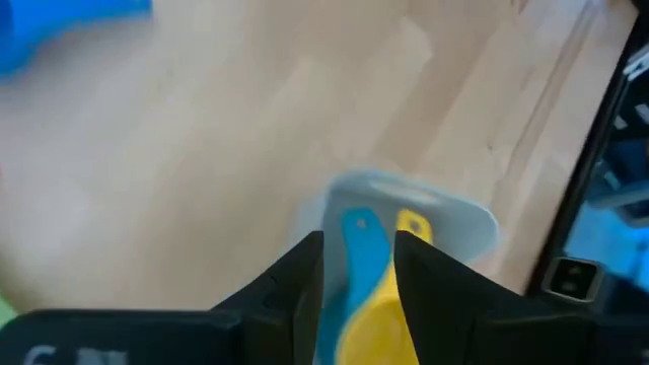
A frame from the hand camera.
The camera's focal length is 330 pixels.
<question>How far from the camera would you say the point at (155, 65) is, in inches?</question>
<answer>Estimated at 9.2 inches.</answer>
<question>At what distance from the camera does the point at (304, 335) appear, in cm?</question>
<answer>Approximately 7.0 centimeters.</answer>
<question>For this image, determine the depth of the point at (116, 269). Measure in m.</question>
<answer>Approximately 0.214 meters.</answer>
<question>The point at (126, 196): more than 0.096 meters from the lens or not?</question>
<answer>yep</answer>
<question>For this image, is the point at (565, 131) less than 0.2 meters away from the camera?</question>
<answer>nope</answer>
